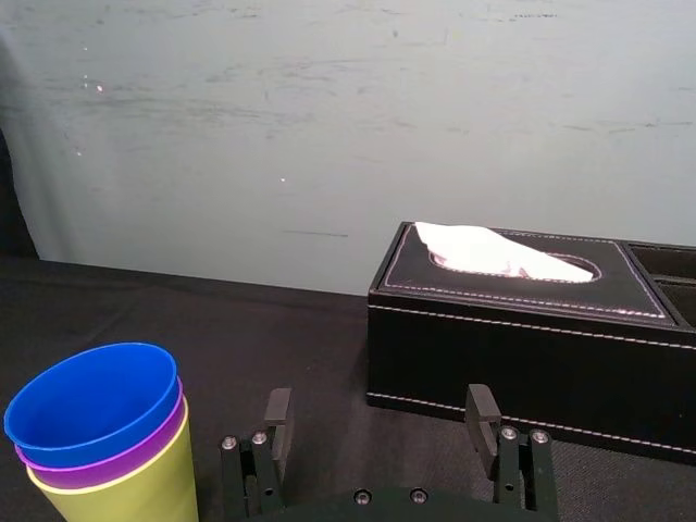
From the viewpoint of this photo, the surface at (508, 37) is 0.53 meters away.
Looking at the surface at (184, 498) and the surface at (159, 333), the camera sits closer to the surface at (184, 498).
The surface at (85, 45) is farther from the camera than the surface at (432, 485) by 0.43 meters.
